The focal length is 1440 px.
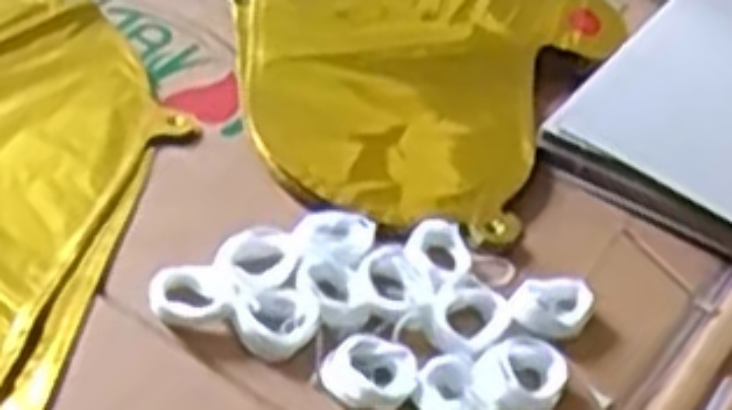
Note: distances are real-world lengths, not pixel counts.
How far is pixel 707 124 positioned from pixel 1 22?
0.979 ft

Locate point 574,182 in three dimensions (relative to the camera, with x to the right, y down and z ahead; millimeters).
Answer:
(83, -9, 582)

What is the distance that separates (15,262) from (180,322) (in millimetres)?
62

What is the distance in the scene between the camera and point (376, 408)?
0.477 meters

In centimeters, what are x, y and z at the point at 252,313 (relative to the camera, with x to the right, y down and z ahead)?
(-3.8, 3.7, 49.0)

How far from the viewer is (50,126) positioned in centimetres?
55.4

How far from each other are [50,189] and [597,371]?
20.7 cm

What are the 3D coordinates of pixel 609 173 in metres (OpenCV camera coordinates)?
(0.097, -0.013, 0.583)

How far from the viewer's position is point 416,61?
2.032 feet

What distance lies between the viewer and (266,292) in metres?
0.498

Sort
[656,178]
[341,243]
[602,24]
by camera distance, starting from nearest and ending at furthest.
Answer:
1. [341,243]
2. [656,178]
3. [602,24]

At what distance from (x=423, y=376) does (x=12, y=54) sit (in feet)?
0.743

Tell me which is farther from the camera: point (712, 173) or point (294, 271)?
point (712, 173)

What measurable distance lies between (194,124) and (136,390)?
140 millimetres

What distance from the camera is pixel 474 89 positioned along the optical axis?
611mm

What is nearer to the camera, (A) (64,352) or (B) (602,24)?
(A) (64,352)

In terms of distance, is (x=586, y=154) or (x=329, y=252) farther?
(x=586, y=154)

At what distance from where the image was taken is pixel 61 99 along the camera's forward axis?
568 millimetres

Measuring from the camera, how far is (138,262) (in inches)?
20.12

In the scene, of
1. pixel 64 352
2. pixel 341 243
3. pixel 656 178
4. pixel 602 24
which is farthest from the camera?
pixel 602 24

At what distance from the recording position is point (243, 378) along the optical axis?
1.575 feet

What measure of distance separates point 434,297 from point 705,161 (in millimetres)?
146

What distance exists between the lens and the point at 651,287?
54.7 cm
